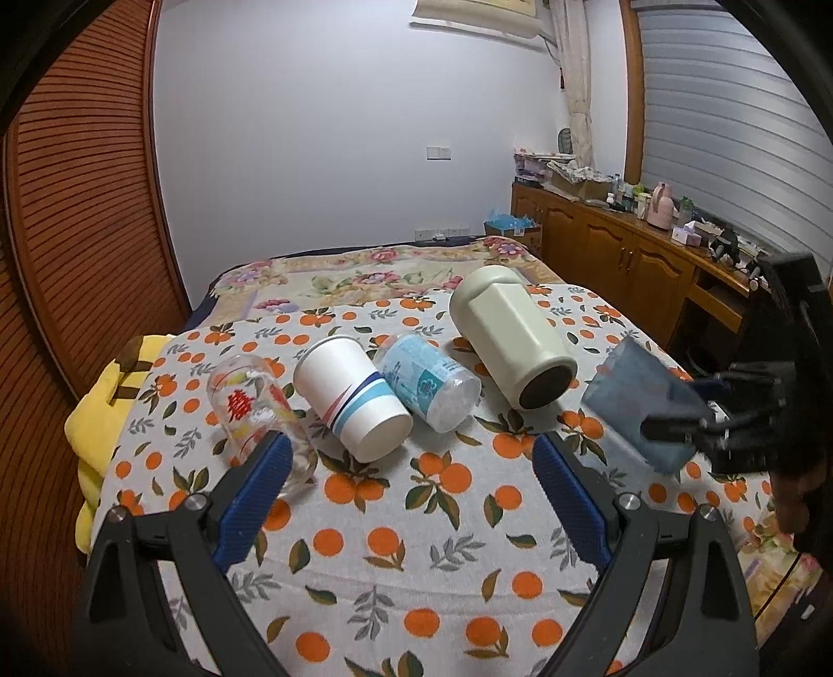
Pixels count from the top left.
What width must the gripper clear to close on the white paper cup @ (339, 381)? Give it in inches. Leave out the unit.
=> 2
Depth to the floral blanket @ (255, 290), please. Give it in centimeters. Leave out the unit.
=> 104
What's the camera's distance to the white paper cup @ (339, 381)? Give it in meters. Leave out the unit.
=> 0.23
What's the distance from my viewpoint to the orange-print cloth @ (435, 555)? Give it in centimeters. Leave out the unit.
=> 17
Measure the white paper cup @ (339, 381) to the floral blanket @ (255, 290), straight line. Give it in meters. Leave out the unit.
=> 1.00
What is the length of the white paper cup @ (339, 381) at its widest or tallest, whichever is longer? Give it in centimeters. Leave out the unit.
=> 10
